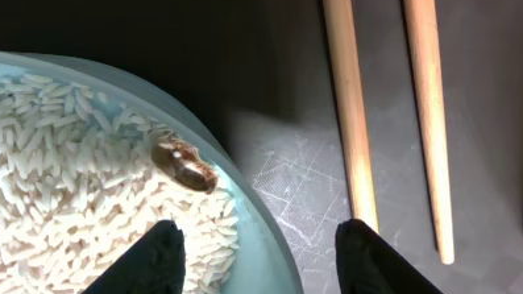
From the fingertips, the distance to the rice comes to 60 mm.
